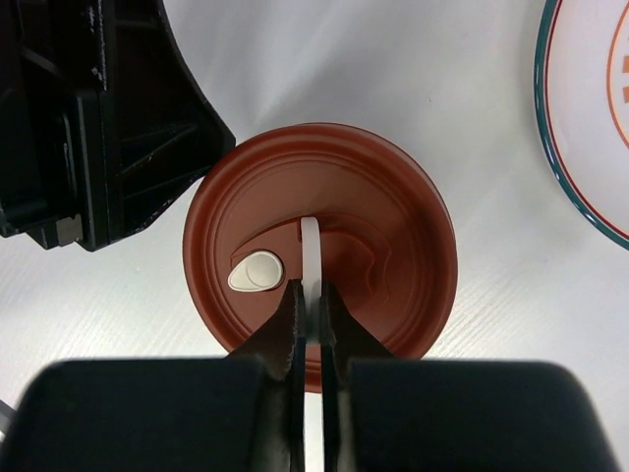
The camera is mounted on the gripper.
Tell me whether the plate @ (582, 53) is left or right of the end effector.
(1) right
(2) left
1
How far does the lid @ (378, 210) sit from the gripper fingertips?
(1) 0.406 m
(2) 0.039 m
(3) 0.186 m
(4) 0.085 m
2
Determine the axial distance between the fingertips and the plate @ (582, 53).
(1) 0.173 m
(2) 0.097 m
2
